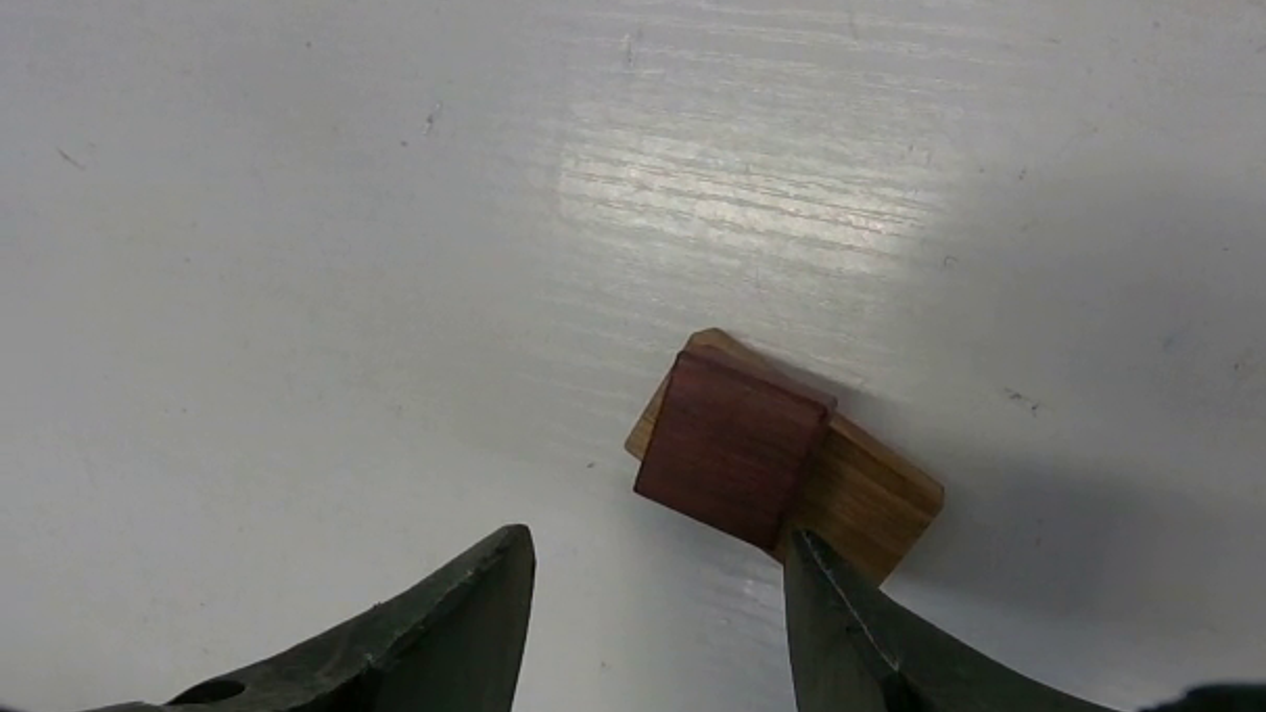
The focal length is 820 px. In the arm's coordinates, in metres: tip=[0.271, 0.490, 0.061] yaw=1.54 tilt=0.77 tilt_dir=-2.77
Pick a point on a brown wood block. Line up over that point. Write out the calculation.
Brown wood block: pixel (865, 497)
Spot straight below the gripper: (677, 534)
Offset right in the image ≈ 0.033 m
Offset up in the image ≈ 0.006 m
Image right, in the arm's axes = (cos(yaw), sin(yaw)) = (cos(1.54), sin(1.54)) = (0.031, 1.000)
Image up, in the arm's axes = (-sin(yaw), cos(yaw)) = (-1.000, 0.031)
Move = offset right × image right + offset up × image up = 0.033 × (0.031, 1.000) + 0.006 × (-1.000, 0.031) = (-0.005, 0.033) m
New position = tip + move = (0.271, 0.490) + (-0.005, 0.033) = (0.266, 0.523) m
Length of the move = √((-0.005)² + 0.033²) = 0.033 m
Lined up to begin with (within 0.02 m)? 0.033 ≥ 0.02, so no
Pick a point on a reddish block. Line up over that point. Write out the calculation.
Reddish block: pixel (736, 439)
Spot straight below the gripper: (677, 534)
Offset right in the image ≈ 0.012 m
Offset up in the image ≈ 0.019 m
Image right, in the arm's axes = (cos(yaw), sin(yaw)) = (cos(1.54), sin(1.54)) = (0.031, 1.000)
Image up, in the arm's axes = (-sin(yaw), cos(yaw)) = (-1.000, 0.031)
Move = offset right × image right + offset up × image up = 0.012 × (0.031, 1.000) + 0.019 × (-1.000, 0.031) = (-0.019, 0.013) m
New position = tip + move = (0.271, 0.490) + (-0.019, 0.013) = (0.252, 0.503) m
Length of the move = √((-0.019)² + 0.013²) = 0.023 m
Lined up to begin with (within 0.02 m)? 0.023 ≥ 0.02, so no
